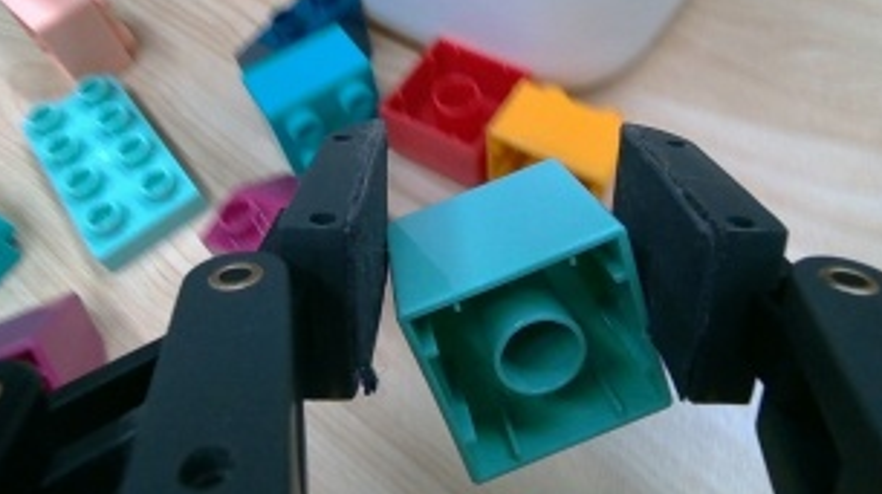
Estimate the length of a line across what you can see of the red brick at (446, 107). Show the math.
Real size ≈ 3.6 cm
Edge pixels: (422, 162), (474, 49)
Size in the image = √((474 − 422)² + (162 − 49)²) = 124 px
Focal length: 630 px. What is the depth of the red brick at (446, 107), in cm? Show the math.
Distance from the camera = focal length × real size ÷ size in the image = 630 × 3.6 ÷ 124 = 18.3 cm
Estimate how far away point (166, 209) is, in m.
0.17
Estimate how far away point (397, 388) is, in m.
0.15
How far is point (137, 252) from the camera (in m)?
0.17
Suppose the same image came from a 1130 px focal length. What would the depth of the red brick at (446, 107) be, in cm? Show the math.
Distance from the camera = focal length × real size ÷ size in the image = 1130 × 3.6 ÷ 124 = 32.8 cm
